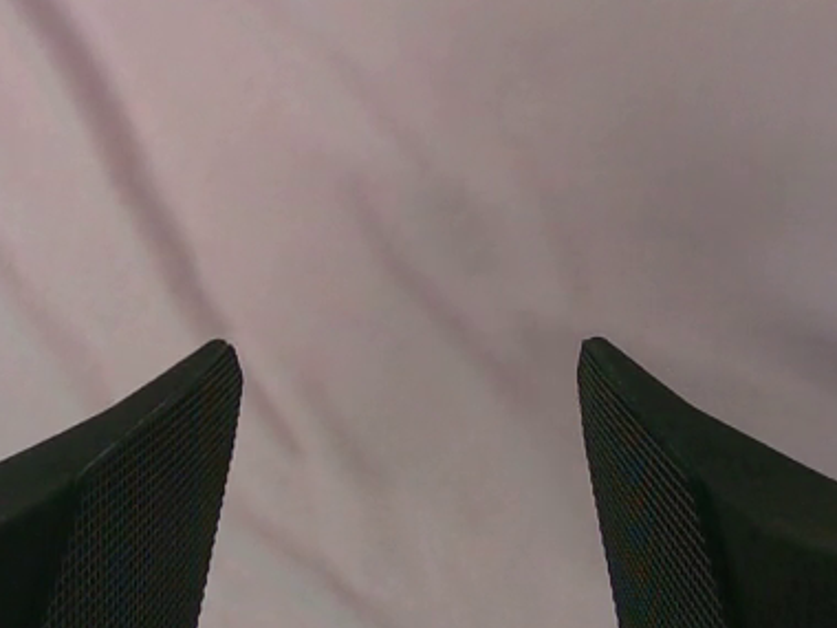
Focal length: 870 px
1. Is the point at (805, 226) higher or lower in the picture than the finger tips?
Higher
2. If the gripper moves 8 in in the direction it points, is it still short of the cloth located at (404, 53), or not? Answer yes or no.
No
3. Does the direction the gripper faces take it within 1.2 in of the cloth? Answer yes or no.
Yes
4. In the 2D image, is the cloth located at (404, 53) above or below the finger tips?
Above
